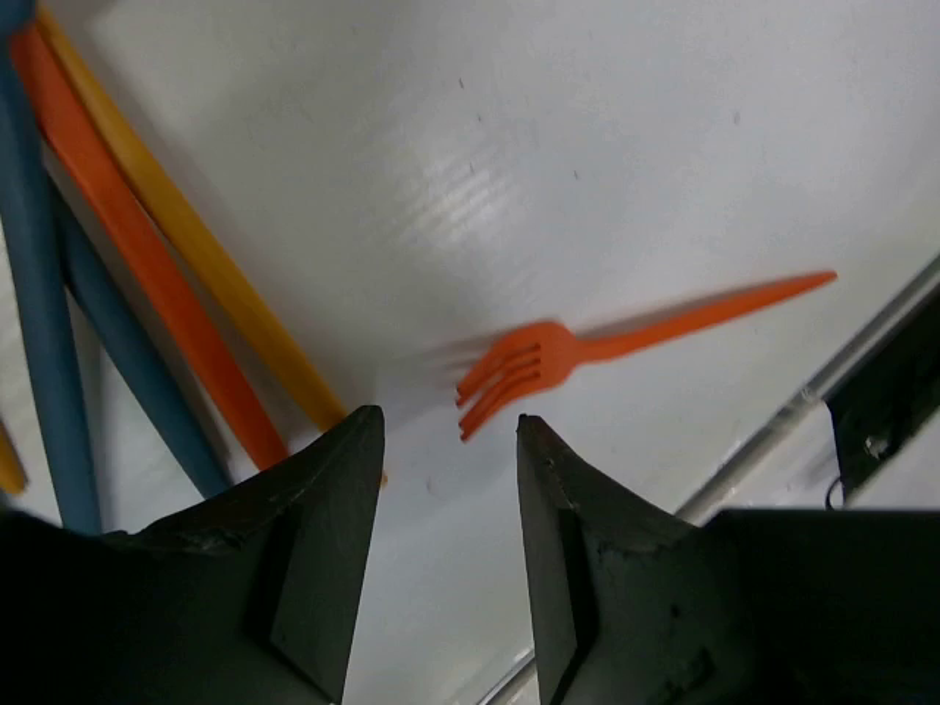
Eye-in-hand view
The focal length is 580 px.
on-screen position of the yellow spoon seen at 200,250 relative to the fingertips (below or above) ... above
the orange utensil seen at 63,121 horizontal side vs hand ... left
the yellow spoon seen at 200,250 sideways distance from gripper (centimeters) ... 4.9 left
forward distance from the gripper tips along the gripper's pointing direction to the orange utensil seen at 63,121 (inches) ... 0.3
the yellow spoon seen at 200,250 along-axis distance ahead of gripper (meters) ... 0.008
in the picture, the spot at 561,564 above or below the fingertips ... below
